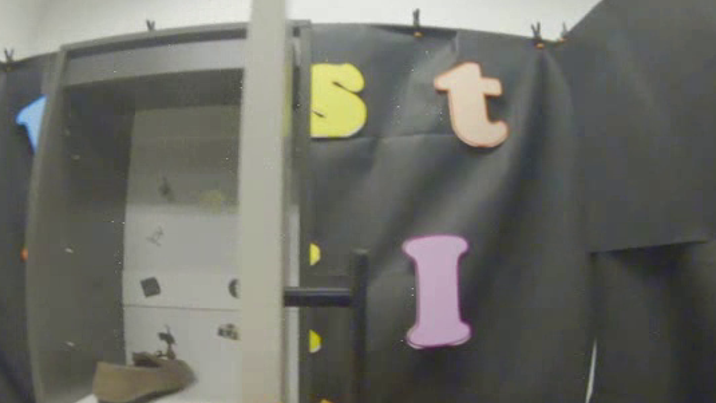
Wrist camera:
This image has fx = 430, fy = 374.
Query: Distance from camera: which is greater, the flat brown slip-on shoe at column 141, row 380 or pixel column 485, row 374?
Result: The farther one is pixel column 485, row 374.
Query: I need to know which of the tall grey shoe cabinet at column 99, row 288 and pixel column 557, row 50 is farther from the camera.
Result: That's pixel column 557, row 50.
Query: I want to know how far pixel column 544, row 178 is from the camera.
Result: It's about 103.0 centimeters away.
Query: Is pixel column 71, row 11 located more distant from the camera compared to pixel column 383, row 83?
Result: Yes.
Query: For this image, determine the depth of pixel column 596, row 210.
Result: Approximately 94.7 centimeters.
